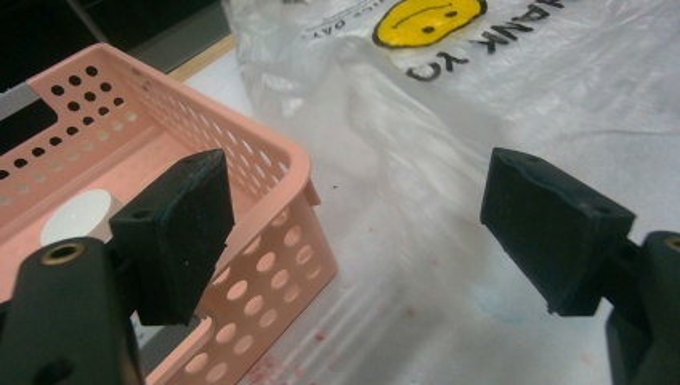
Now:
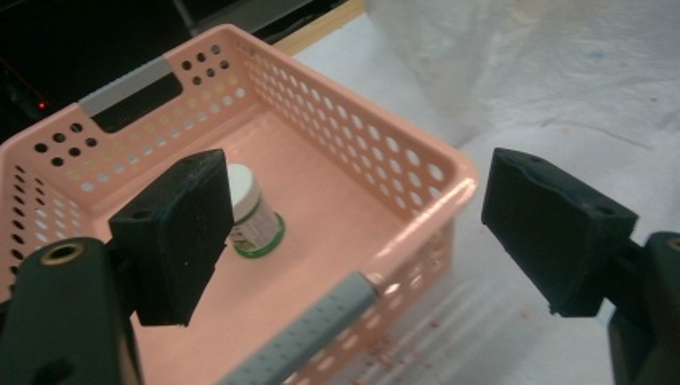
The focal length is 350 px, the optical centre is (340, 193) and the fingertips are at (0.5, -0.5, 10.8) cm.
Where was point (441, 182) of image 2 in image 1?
[286, 172]
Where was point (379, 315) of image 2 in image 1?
[249, 335]
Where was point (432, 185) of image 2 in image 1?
[274, 174]
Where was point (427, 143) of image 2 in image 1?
[273, 142]
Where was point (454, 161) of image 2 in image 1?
[289, 152]
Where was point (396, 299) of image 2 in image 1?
[269, 313]
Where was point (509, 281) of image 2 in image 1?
[395, 279]
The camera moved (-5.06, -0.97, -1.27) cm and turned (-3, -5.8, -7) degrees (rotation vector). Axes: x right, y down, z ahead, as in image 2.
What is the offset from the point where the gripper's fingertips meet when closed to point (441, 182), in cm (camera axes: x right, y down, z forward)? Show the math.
In image 1: (286, 172)
Lens distortion: small
Corrected for the turn = (286, 172) rotated by (3, 5.8, 7) degrees = (326, 150)
Parallax in x = 326 - 441 = -115 px
Pixels from centre = 326 - 340 = -14 px
Depth = (focal length · move right - pixels from centre · move ahead) / parallax = (350 · (-5.06) - (-14) · (-1.27)) / (-115) = (-1771 - 17.78) / (-115) = -1788.78 / (-115) = 15.6 cm
Right of the camera = (x - centre x) · depth / focal length = (441 - 340) · 15.6 / 350 = 4.5 cm
Down from the camera = (y - centre y) · depth / focal length = (182 - 193) · 15.6 / 350 = -0.5 cm
Offset = (right, down, depth) - fingertips = (4.5, -0.5, 15.6) - (0.5, -0.5, 10.8) = (4.0, 0.0, 4.8) cm
Between the fingers? no
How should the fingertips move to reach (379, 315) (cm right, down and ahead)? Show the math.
In image 1: (249, 335)
Lens distortion: small
Corrected for the turn = (249, 335) rotated by (3, 5.8, 7) degrees = (273, 302)
Parallax in x = 273 - 379 = -106 px
Pixels from centre = 273 - 340 = -67 px
Depth = (focal length · move right - pixels from centre · move ahead) / parallax = (350 · (-5.06) - (-67) · (-1.27)) / (-106) = (-1771 - 85.09) / (-106) = -1856.09 / (-106) = 17.5 cm
Right of the camera = (x - centre x) · depth / focal length = (379 - 340) · 17.5 / 350 = 1.9 cm
Down from the camera = (y - centre y) · depth / focal length = (315 - 193) · 17.5 / 350 = 6.1 cm
Offset = (right, down, depth) - fingertips = (1.9, 6.1, 17.5) - (0.5, -0.5, 10.8) = (1.4, 6.6, 6.7) cm
Between the fingers? no
